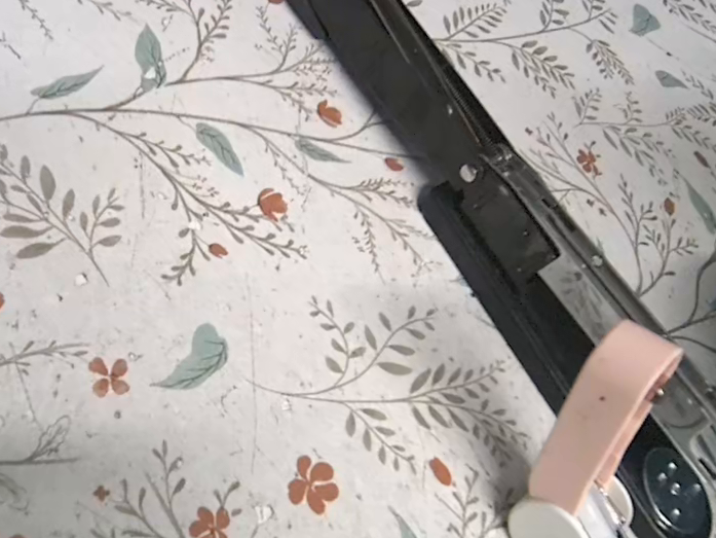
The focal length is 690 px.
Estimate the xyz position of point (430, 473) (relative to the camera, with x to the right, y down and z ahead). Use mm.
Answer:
(22, 63, 232)

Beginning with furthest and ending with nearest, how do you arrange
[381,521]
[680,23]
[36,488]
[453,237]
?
[680,23], [453,237], [381,521], [36,488]

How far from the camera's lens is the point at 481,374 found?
0.865ft

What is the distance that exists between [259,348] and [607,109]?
0.24 m

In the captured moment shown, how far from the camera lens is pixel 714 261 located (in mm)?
374

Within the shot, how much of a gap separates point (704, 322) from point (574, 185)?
0.08 metres

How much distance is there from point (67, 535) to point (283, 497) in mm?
64

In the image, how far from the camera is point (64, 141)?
0.704ft

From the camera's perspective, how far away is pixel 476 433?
249 mm

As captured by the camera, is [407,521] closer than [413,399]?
Yes

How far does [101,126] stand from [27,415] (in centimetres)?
9.9

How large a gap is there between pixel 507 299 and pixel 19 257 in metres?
0.18

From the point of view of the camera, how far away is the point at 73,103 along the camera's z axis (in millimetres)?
223

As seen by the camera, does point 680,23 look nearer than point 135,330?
No

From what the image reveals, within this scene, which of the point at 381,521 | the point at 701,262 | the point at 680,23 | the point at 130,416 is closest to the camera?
the point at 130,416

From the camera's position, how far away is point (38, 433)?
0.553 ft

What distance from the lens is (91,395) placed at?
0.18 metres

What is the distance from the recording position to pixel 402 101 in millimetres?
287

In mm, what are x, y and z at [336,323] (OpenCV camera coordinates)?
(-9, 18, 240)

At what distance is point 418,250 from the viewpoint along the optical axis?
0.904 feet

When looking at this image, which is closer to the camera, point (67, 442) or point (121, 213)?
point (67, 442)

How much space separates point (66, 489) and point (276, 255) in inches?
4.11

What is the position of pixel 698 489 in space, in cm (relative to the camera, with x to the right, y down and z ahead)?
(11.8, 7.7, 27.9)
